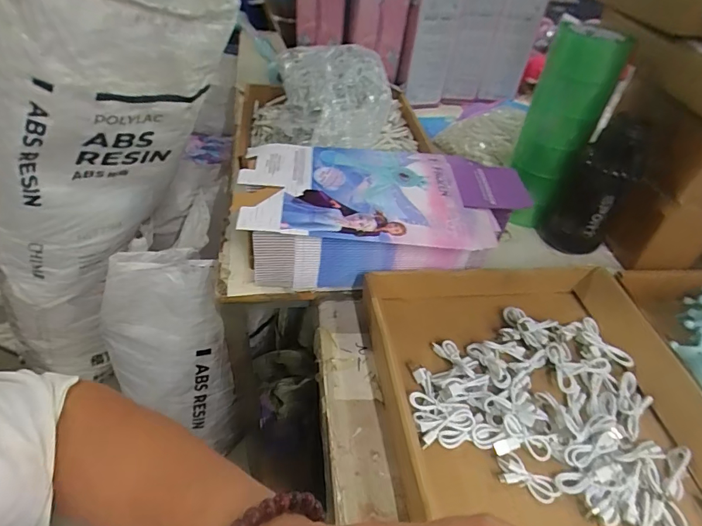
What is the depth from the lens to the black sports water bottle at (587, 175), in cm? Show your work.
Edges: (635, 117), (560, 251)
Real size parallel to the image plane ≈ 24.8 cm
Apparent size = sqrt((635 - 560)^2 + (251 - 117)^2) = 154 px
Focal length ≈ 440 px
Distance = focal length * real size / apparent size = 440 * 24.8 / 154 = 70.9 cm
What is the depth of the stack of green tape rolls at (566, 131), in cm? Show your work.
Edges: (600, 27), (514, 224)
Real size parallel to the image plane ≈ 35.8 cm
Apparent size = sqrt((600 - 514)^2 + (224 - 27)^2) = 215 px
Distance = focal length * real size / apparent size = 440 * 35.8 / 215 = 73.3 cm
